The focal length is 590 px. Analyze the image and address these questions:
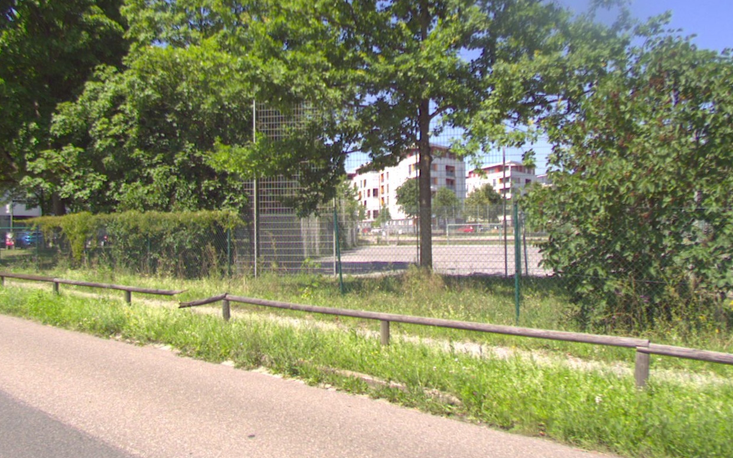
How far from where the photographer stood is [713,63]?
28.2 ft

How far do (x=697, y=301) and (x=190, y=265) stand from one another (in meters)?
14.4

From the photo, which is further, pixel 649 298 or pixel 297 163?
pixel 297 163

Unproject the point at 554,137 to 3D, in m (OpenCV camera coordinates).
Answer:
(3.74, -1.79, 12.07)

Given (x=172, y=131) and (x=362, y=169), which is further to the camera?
(x=172, y=131)

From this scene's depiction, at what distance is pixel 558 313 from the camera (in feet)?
31.8

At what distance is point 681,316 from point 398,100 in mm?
10736

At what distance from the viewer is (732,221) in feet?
25.4

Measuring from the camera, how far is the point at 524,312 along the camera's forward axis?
10.2 meters

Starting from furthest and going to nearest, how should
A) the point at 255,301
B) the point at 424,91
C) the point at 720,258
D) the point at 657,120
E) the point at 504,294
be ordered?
1. the point at 424,91
2. the point at 504,294
3. the point at 255,301
4. the point at 657,120
5. the point at 720,258

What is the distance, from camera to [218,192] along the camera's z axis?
2072 cm

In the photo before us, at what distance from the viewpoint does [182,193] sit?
59.1ft

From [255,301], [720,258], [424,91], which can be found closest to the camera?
[720,258]

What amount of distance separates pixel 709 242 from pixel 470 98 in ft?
20.4

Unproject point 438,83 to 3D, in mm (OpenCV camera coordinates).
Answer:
(1394, -2790, 11682)

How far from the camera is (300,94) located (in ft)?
45.8

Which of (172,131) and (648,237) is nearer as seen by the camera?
(648,237)

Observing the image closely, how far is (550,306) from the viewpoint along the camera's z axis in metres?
10.5

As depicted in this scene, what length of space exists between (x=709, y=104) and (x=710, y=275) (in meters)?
2.10

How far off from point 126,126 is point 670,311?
16.9 meters

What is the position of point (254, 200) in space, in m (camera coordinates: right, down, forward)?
(-3.51, -0.87, 18.27)

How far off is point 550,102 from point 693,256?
24.2 ft

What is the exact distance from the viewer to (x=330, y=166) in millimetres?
14531
